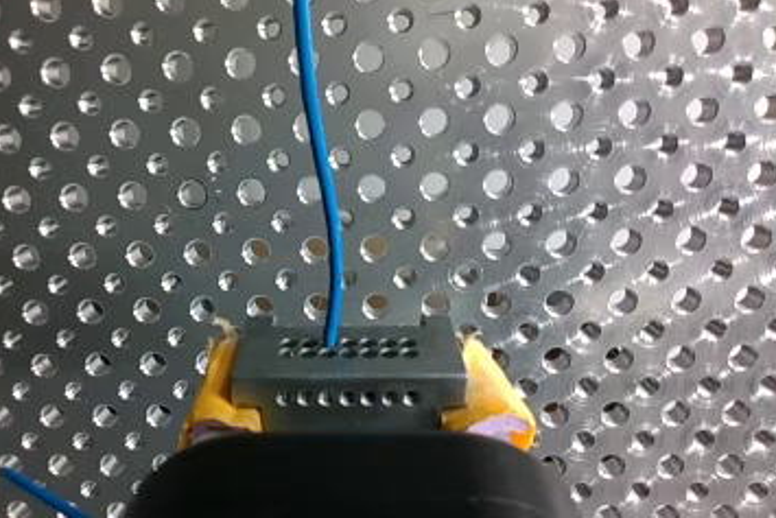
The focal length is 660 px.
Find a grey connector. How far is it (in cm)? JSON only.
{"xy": [348, 357], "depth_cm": 12.2}
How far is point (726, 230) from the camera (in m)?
0.209
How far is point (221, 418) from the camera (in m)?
0.115
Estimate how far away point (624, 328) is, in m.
0.220
